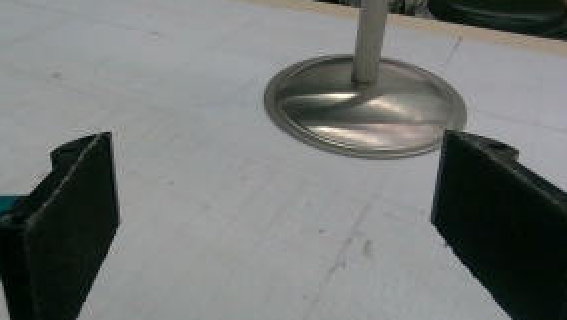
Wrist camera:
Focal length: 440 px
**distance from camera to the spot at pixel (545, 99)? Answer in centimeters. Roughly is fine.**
35 cm.

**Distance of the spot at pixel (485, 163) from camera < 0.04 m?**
No.

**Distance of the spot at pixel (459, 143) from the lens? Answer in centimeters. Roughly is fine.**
10 cm.

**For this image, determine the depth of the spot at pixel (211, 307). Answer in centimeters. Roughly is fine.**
20 cm.

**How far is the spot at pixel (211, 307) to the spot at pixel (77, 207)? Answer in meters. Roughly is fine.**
0.13 m.

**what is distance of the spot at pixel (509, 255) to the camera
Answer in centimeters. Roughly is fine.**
8 cm.

